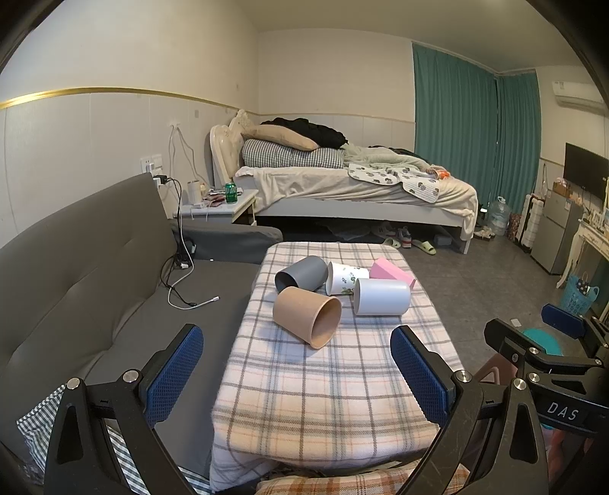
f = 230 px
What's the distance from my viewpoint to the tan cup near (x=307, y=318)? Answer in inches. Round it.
13
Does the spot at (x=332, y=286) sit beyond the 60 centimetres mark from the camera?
nope
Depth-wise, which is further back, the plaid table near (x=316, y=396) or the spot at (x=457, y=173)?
spot at (x=457, y=173)
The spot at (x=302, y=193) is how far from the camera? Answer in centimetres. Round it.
164
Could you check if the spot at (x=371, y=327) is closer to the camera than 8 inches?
nope
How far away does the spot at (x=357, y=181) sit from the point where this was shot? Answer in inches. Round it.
61
